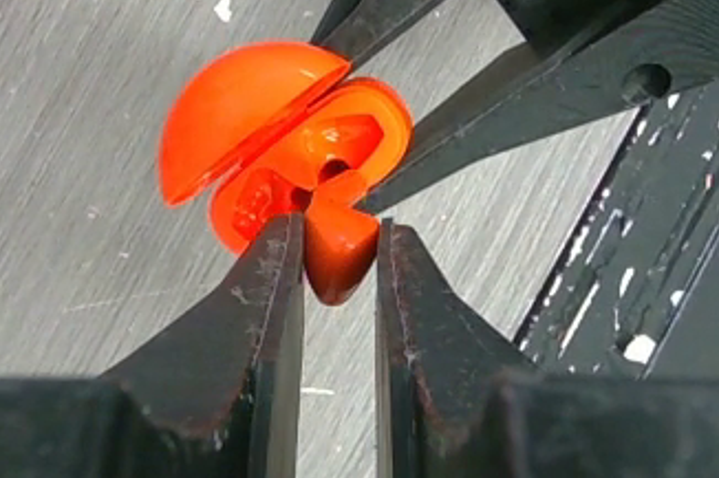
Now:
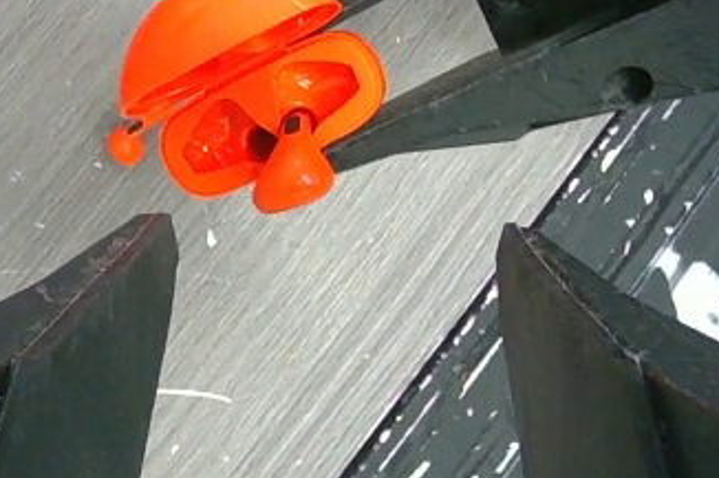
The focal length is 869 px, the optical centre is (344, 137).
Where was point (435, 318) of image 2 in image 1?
[522, 280]
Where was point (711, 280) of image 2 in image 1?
out of view
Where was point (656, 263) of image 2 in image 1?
out of view
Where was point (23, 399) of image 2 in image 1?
on the gripper
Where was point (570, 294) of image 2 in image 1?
on the gripper
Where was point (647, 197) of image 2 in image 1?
out of view
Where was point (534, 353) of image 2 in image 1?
on the gripper
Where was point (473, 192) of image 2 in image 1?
[539, 152]
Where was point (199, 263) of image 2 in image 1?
hidden
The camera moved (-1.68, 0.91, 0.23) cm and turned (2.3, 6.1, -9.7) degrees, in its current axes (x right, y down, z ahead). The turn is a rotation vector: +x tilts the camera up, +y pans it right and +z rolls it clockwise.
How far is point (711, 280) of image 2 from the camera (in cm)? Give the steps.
Match in image 1: out of view, so can't triangulate
Depth ≈ 43.6 cm
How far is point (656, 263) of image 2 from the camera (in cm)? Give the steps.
Match in image 1: out of view, so can't triangulate
Depth ≈ 42.9 cm
